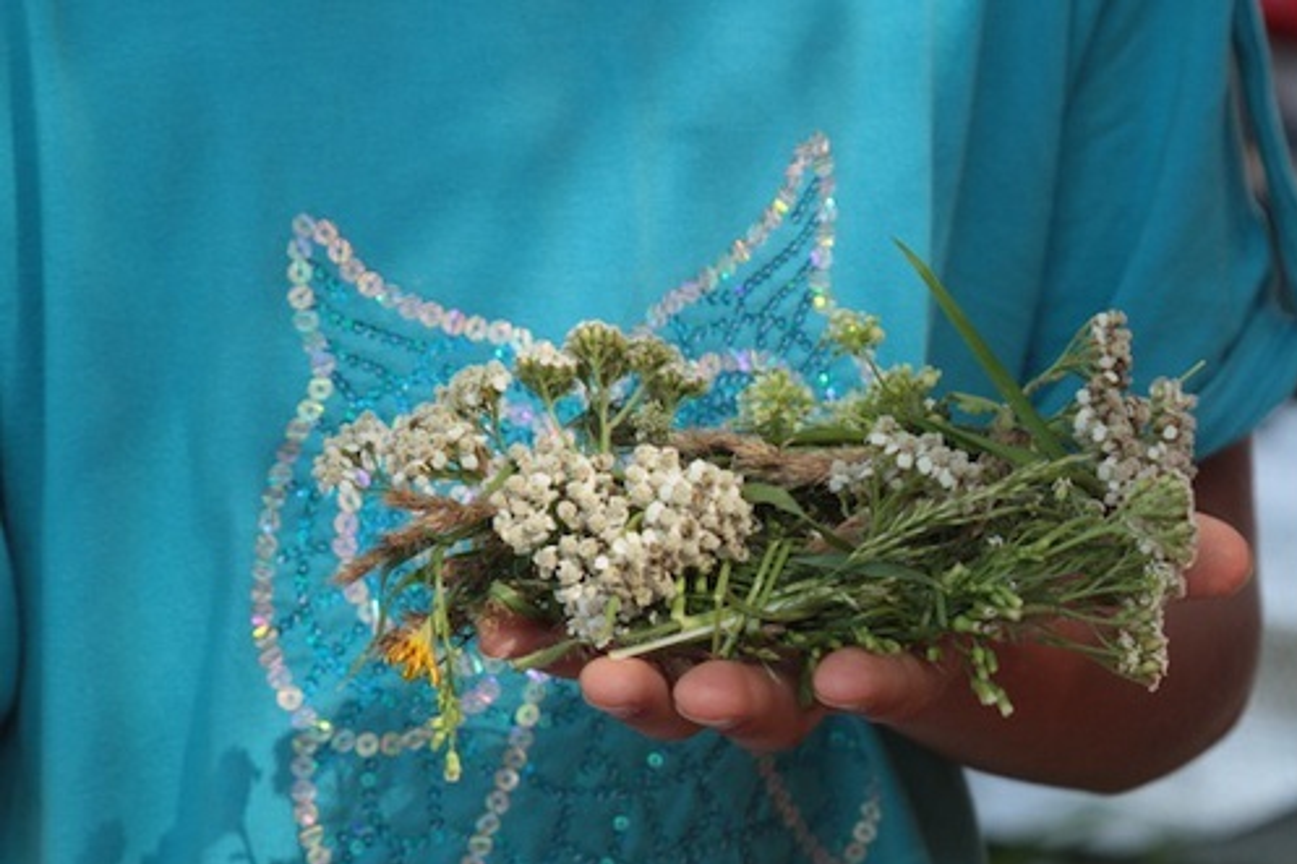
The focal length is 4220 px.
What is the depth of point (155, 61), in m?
0.90
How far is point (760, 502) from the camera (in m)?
0.87
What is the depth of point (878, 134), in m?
0.95
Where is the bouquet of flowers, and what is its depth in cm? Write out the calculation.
Pixel: (778, 510)
Edges: (324, 486), (1186, 502)
Apparent span = √((1186 − 324)² + (502 − 486)²) = 862 px
Physical span ≈ 17.5 cm
Depth = focal length × physical span / apparent span = 4220 × 17.5 / 862 = 85.7 cm
